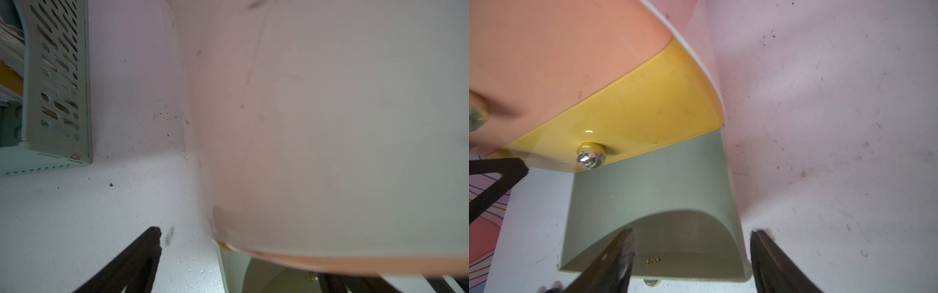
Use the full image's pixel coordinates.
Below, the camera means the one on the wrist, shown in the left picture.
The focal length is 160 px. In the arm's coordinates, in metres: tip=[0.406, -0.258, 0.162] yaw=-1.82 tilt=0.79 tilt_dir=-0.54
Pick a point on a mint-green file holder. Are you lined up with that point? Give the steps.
Mint-green file holder: at (55, 89)
Going straight down, the gripper lands at: (206, 211)
Offset right in the picture: about -0.162 m
Offset up in the picture: about 0.118 m
Picture right, in the arm's axes = (cos(yaw), sin(yaw)) = (cos(-1.82), sin(-1.82)) = (-0.247, -0.969)
Picture up, in the arm's axes = (-sin(yaw), cos(yaw)) = (0.969, -0.247)
Move = offset right * picture right + offset up * picture up = -0.162 * (-0.247, -0.969) + 0.118 * (0.969, -0.247) = (0.154, 0.128) m
Goal = tip + move = (0.406, -0.258) + (0.154, 0.128) = (0.560, -0.130) m
Distance to move = sqrt(0.154^2 + 0.128^2) = 0.200 m
Lined up (within 0.02 m)? 0.200 >= 0.02, so no
